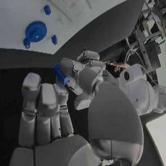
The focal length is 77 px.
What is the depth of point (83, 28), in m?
0.268
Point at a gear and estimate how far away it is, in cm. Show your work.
Location: (34, 31)
Opposite edges: (36, 21), (36, 41)
Apparent span = 41 - 21 = 20 px
Actual span ≈ 4.6 cm
Depth = focal length * actual span / apparent span = 77 * 4.6 / 20 = 17.7 cm
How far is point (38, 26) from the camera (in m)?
0.157
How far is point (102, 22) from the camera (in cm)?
26.1
